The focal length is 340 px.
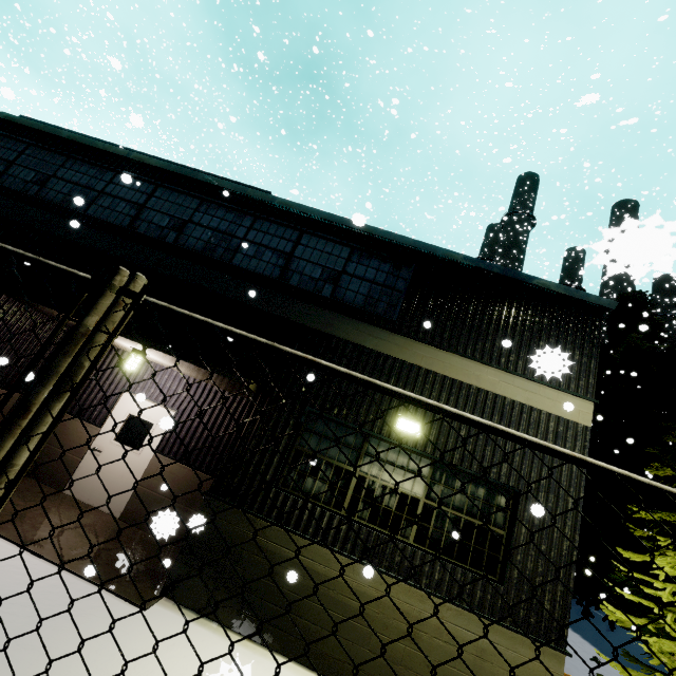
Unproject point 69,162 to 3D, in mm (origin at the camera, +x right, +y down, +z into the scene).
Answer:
(-6891, -4508, 8664)

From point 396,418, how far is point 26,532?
6.34 metres

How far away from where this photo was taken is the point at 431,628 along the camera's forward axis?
5105 millimetres

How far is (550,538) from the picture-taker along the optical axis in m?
5.54

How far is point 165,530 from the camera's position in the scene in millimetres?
1981

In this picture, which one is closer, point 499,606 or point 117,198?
point 499,606

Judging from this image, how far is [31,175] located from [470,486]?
1233cm

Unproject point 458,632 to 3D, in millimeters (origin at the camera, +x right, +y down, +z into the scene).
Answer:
(1821, 4430, 5090)

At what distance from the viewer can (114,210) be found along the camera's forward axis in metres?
8.11

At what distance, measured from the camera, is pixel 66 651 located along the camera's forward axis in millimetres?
3584

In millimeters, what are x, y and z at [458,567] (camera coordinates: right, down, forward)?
(1940, 3685, 5422)

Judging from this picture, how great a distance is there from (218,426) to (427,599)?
18.0 ft

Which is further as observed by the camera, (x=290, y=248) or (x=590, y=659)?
(x=590, y=659)

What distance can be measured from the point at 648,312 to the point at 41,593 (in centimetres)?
2521

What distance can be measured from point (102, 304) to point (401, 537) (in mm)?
5880

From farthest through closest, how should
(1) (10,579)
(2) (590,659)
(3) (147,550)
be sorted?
(2) (590,659), (3) (147,550), (1) (10,579)

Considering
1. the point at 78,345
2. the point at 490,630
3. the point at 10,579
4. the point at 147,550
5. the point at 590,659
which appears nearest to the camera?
the point at 78,345

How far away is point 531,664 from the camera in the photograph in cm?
495

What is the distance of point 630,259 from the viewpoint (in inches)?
25.0

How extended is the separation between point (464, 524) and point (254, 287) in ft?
19.5

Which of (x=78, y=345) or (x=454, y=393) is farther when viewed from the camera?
(x=454, y=393)

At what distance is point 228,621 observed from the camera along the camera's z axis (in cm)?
513

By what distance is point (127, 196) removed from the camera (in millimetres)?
8258
